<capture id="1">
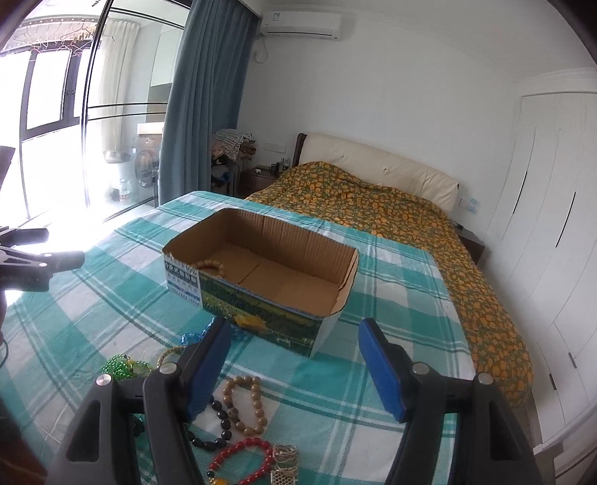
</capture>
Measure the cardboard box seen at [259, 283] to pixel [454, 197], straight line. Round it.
2.4 m

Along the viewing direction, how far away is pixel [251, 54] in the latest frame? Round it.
2.1 m

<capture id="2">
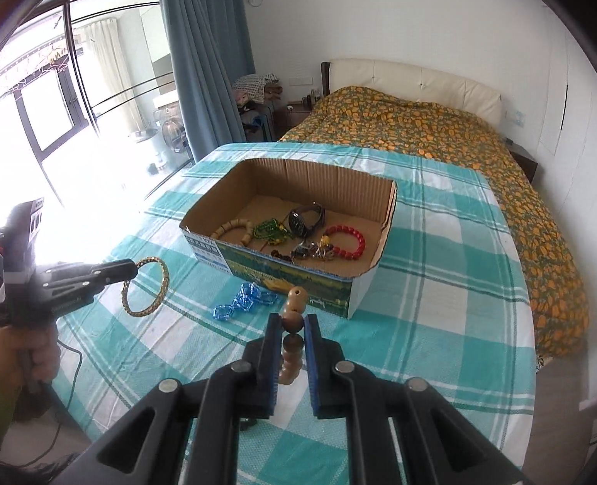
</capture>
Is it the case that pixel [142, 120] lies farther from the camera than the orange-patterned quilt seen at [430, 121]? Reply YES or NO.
YES

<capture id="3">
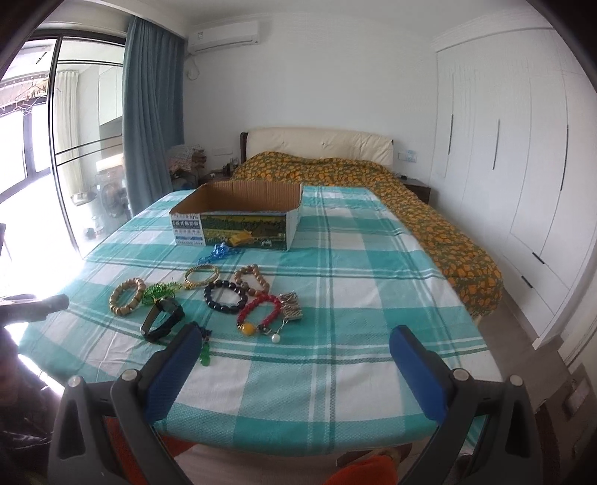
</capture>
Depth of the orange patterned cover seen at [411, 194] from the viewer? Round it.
1.8 m

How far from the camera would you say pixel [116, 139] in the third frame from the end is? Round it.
2.2 m

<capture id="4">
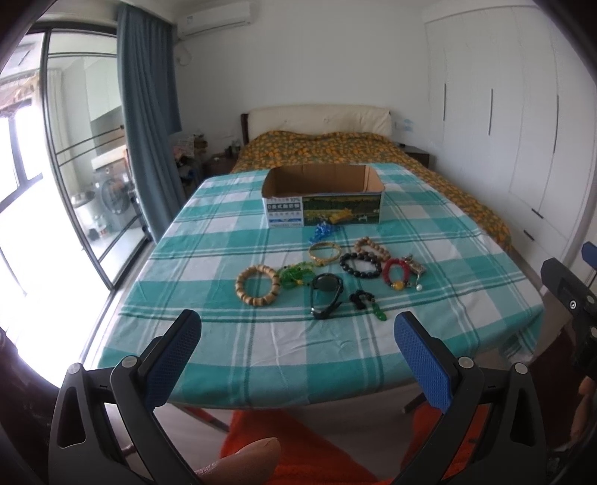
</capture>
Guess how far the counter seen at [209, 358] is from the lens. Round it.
0.3 m

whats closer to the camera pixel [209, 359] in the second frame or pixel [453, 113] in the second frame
pixel [209, 359] in the second frame

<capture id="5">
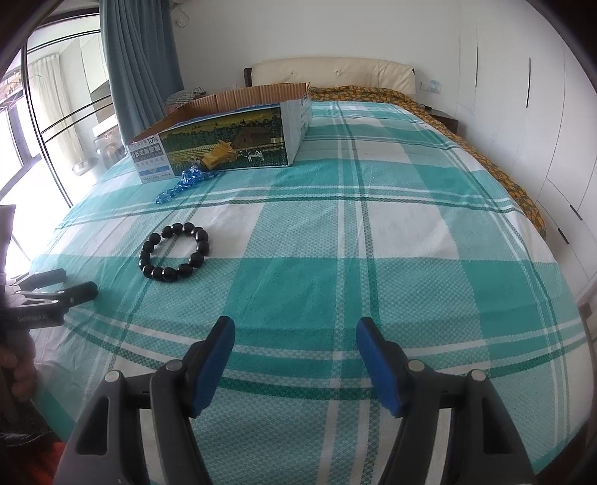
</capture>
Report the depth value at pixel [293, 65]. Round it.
1.6 m

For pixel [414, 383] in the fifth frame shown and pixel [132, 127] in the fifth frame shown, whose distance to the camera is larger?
pixel [132, 127] in the fifth frame shown

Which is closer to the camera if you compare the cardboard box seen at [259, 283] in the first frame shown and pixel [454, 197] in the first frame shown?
the cardboard box seen at [259, 283] in the first frame shown

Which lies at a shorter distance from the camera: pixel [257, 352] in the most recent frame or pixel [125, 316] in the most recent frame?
pixel [257, 352] in the most recent frame

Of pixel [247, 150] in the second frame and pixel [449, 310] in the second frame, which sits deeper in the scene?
pixel [247, 150] in the second frame

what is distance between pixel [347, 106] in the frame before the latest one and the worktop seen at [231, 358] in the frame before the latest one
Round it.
2.7 m

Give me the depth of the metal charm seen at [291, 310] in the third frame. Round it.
0.3 m

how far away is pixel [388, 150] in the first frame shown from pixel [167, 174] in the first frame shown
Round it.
2.1 m

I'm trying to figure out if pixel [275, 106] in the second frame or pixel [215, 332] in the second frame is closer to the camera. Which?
pixel [215, 332] in the second frame

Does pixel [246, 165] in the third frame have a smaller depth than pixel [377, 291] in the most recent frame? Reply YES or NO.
NO

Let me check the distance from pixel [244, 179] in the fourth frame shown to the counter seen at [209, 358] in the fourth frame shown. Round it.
0.7 m

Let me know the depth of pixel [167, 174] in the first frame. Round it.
1.7 m

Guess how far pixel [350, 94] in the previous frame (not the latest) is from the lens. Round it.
2.2 m

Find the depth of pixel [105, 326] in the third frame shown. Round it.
0.3 m

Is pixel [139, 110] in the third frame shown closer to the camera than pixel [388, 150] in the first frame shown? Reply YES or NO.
YES

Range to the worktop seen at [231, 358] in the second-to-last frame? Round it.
0.3 m

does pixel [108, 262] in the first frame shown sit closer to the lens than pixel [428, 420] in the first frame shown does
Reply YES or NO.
NO

